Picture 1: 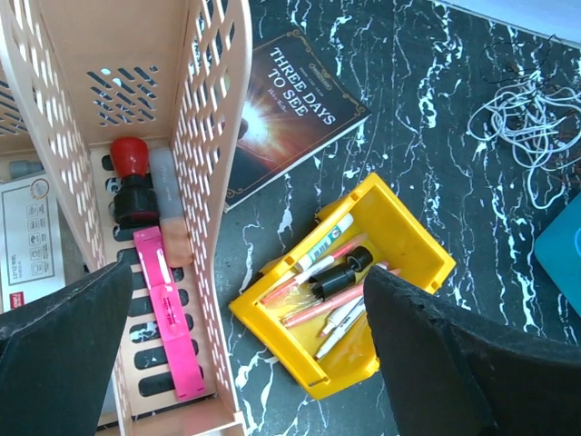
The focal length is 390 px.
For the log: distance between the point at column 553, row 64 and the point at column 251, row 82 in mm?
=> Approximately 486 millimetres.
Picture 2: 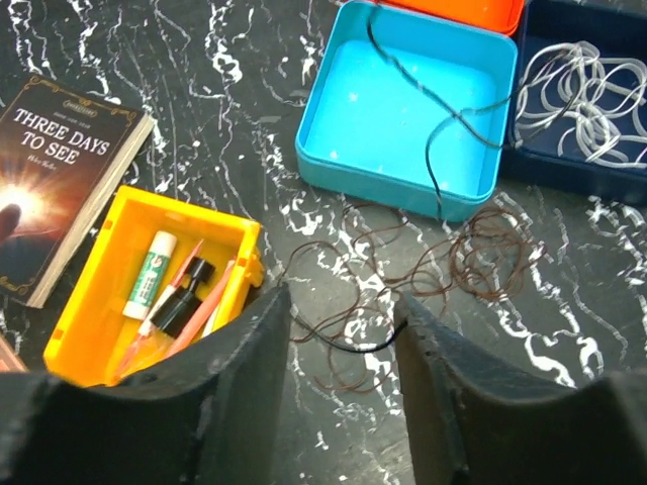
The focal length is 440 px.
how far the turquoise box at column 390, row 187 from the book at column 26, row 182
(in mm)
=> Approximately 349 millimetres.
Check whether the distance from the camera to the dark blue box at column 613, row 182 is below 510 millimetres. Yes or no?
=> Yes.
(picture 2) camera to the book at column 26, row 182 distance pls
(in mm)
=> Approximately 433 millimetres.
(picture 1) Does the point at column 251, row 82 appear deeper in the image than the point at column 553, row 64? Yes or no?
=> No.
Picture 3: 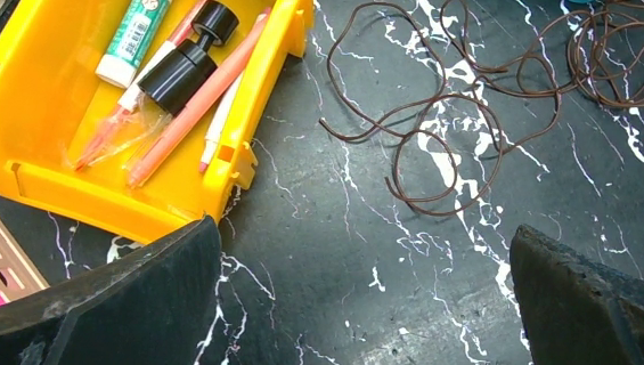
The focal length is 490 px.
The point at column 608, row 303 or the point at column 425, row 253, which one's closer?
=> The point at column 608, row 303.
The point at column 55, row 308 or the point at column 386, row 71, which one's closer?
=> The point at column 55, row 308.
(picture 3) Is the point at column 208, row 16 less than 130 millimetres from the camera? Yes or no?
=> No.
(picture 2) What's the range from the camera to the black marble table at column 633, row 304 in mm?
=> Approximately 407 millimetres.
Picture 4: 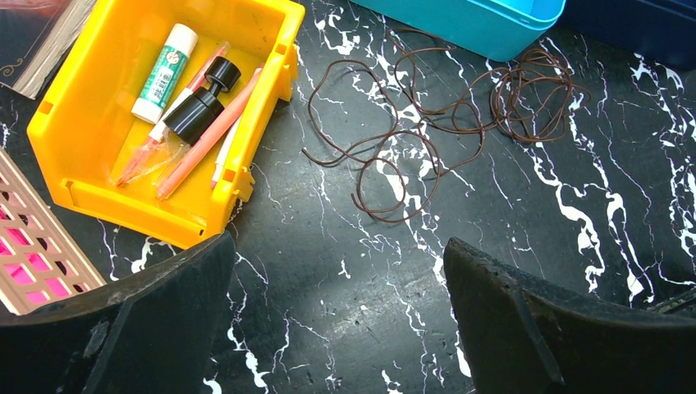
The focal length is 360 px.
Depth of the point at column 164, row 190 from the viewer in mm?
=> Approximately 271 millimetres.
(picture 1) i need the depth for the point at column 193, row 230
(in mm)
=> Approximately 336 millimetres.
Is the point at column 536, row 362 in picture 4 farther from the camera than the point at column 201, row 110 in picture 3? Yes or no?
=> No.
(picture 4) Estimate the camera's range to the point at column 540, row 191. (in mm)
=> Approximately 322 millimetres.
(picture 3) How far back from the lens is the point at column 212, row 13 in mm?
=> Approximately 299 millimetres.
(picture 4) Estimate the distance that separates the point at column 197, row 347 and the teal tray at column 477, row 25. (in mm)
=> Approximately 312 millimetres.
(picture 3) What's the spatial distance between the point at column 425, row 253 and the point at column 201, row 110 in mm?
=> Approximately 161 millimetres.
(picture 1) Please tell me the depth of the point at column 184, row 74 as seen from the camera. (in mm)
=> Approximately 262 millimetres.
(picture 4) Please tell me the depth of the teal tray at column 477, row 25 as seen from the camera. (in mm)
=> Approximately 296 millimetres.
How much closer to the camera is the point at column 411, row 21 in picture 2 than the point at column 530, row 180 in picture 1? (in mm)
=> 117 millimetres.
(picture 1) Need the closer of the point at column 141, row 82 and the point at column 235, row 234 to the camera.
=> The point at column 141, row 82.
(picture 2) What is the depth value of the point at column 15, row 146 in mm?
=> Approximately 445 millimetres.
